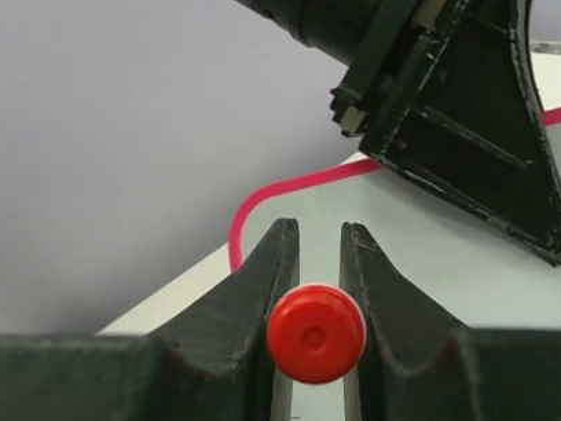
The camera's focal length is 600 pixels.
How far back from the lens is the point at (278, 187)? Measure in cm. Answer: approx. 27.6 centimetres
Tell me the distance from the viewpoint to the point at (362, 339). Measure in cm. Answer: approx. 7.9 centimetres
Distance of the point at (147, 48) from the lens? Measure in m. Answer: approx. 0.669 metres
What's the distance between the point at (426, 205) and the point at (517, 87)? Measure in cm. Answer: approx. 6.3 centimetres
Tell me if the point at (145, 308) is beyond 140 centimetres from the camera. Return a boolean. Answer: false
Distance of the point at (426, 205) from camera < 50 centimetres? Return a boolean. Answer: true
